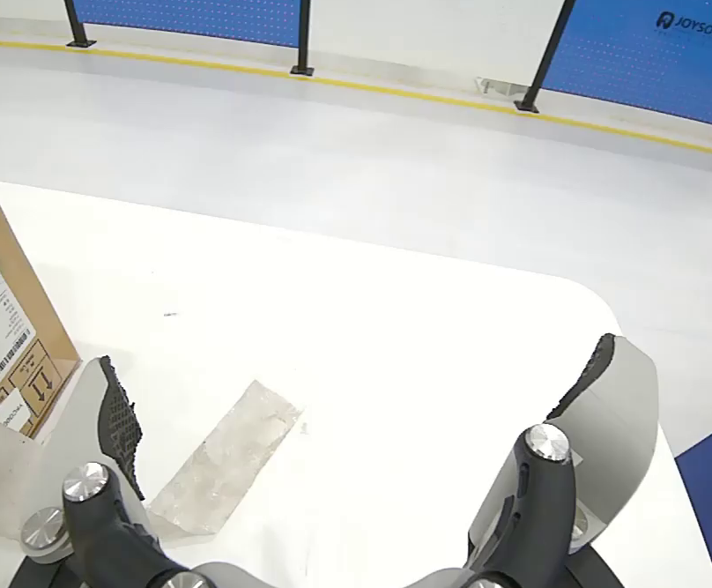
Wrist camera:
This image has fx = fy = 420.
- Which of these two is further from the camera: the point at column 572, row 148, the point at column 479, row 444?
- the point at column 572, row 148
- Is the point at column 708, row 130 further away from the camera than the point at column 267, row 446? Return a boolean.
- true
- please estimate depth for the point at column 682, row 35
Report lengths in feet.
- 7.6 ft
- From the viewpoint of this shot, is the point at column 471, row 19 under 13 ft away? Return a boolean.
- true
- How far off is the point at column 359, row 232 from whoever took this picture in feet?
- 5.4 ft
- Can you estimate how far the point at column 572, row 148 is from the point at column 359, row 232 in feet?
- 5.0 ft
